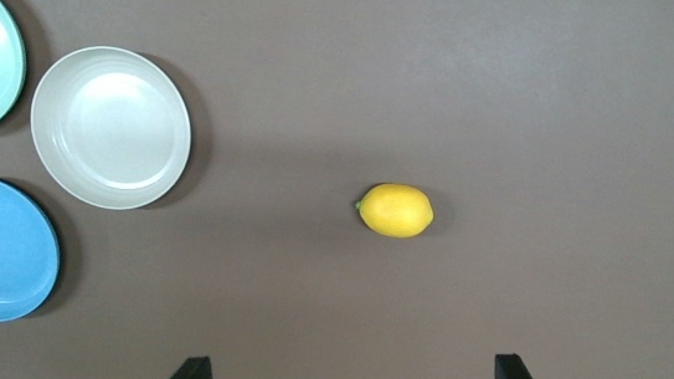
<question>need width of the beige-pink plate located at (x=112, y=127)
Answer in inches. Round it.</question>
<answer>8 in</answer>
